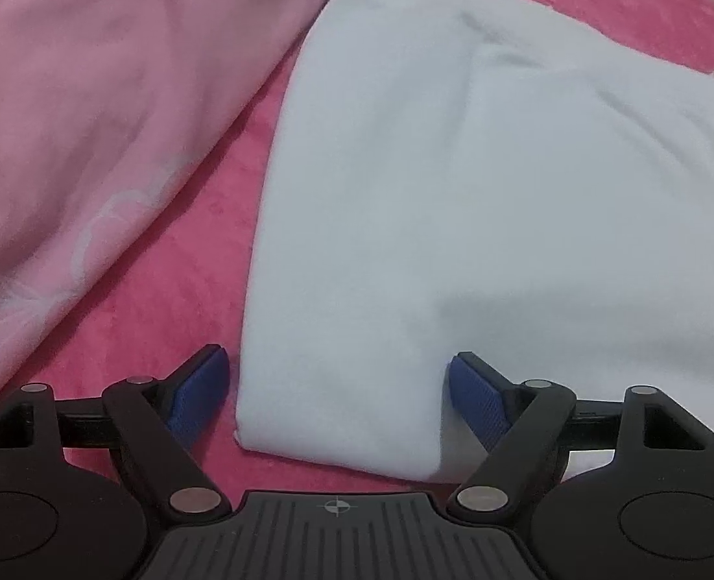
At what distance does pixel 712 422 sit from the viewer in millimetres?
160

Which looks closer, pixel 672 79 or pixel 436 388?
pixel 436 388

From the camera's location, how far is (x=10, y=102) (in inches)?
4.77

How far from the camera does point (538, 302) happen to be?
17.0 cm

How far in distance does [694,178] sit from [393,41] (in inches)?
7.15

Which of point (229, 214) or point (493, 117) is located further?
point (493, 117)

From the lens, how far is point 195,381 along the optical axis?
4.40 inches

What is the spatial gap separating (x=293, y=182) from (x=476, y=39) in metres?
0.148

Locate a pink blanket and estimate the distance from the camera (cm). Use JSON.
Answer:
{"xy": [182, 285], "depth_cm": 16.4}

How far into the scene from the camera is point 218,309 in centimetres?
16.2

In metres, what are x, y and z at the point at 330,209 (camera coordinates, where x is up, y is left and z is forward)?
(0.028, 0.009, 0.168)

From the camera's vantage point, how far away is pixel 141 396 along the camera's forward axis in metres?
0.091

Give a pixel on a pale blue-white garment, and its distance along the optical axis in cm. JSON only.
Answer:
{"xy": [531, 220], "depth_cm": 18.9}

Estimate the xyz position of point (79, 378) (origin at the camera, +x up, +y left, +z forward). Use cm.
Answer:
(-3.1, 9.2, 14.3)

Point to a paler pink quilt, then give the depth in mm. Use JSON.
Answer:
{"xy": [33, 98], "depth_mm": 126}

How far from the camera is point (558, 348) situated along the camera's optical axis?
164 mm

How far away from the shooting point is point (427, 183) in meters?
0.185

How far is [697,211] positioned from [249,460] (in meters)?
0.239

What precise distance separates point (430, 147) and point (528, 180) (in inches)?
1.80

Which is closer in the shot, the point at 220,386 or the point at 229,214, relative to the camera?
the point at 220,386
